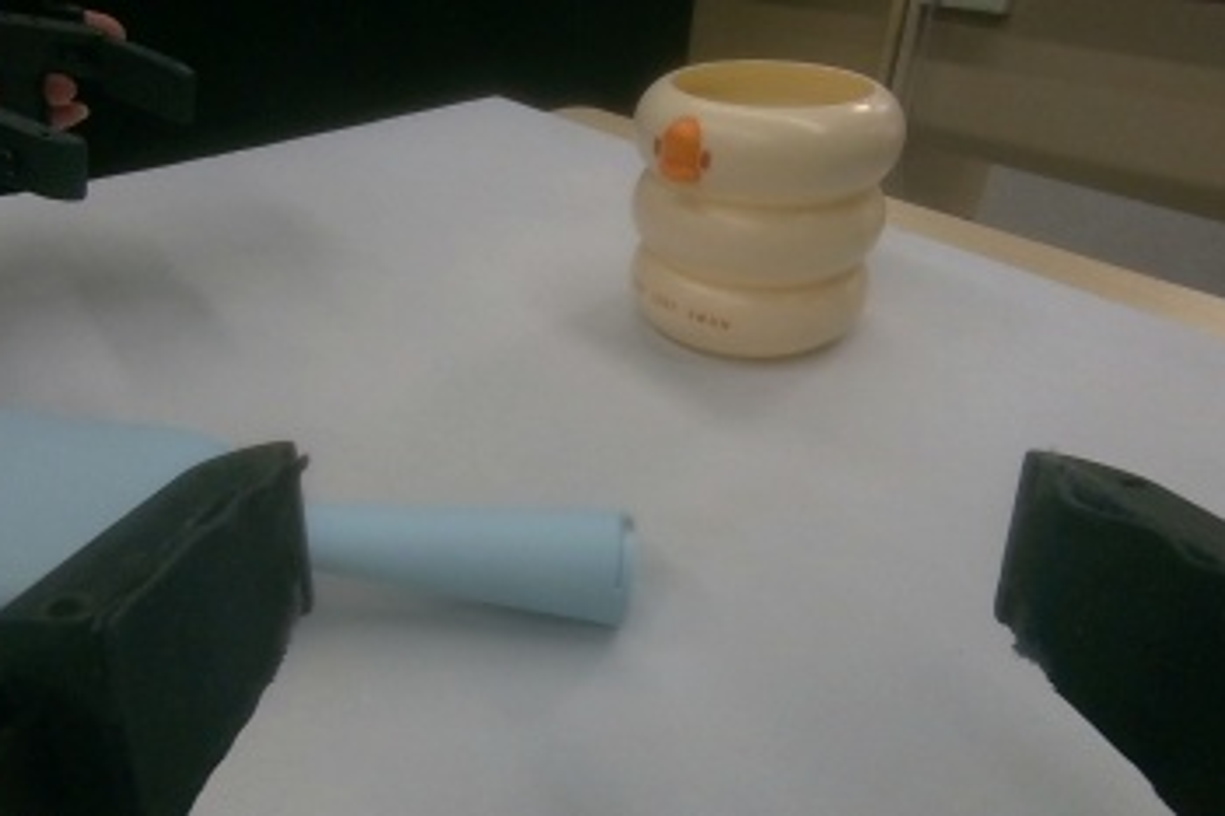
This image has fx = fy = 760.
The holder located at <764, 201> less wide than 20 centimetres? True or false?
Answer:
true
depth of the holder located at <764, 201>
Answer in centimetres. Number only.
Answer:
27.3
